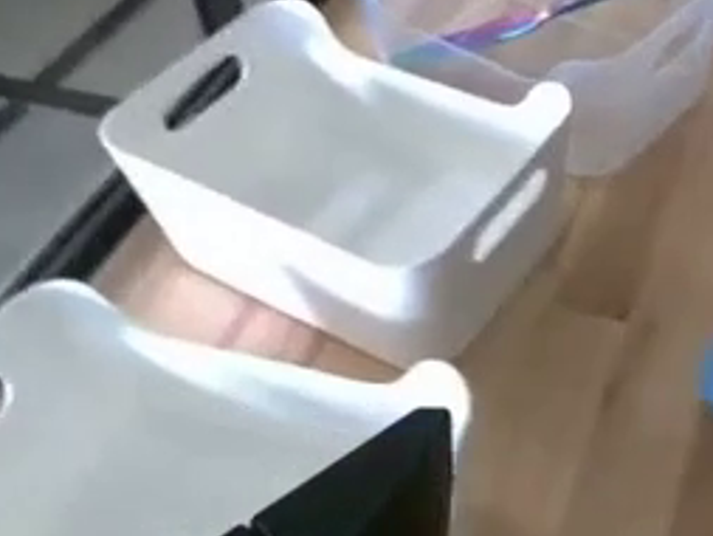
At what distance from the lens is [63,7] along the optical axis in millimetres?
2591

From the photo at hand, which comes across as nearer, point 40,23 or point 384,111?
point 384,111

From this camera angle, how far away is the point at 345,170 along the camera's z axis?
530 mm

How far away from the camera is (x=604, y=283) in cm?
44.2

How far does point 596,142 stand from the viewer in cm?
47.9

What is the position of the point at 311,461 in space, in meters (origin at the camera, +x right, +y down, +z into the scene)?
(-0.018, 0.083, 0.400)

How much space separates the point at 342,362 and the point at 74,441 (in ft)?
0.387

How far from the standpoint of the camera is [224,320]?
0.479 m

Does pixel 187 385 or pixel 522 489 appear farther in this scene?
pixel 187 385

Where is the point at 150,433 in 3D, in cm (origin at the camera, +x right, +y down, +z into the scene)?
(-8.8, 7.3, 42.7)

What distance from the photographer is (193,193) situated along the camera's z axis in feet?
1.408

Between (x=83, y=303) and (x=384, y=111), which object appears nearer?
(x=83, y=303)

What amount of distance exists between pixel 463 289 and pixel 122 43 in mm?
2177

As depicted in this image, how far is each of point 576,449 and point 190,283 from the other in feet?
0.737

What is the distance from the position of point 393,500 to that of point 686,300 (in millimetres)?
376

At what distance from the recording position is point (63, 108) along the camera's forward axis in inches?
89.39

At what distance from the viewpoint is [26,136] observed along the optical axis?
2211 mm
